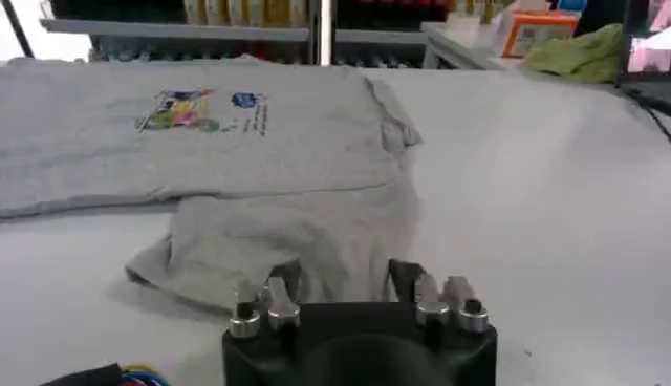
Which of pixel (643,58) and pixel (128,40) is at the greater distance from the camera?
(A) pixel (643,58)
(B) pixel (128,40)
B
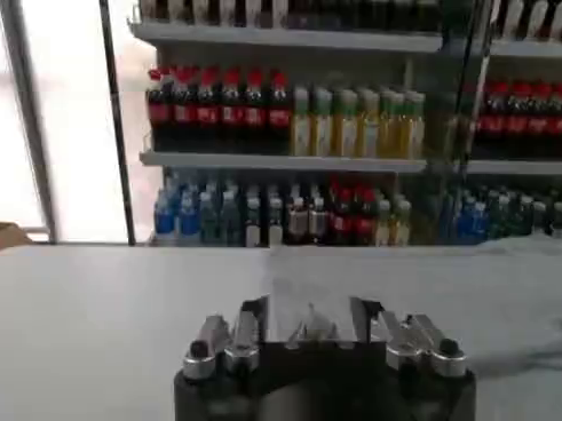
Which of pixel (451,140) and pixel (557,183) is at the greater distance from the camera?
(A) pixel (451,140)
(B) pixel (557,183)
B
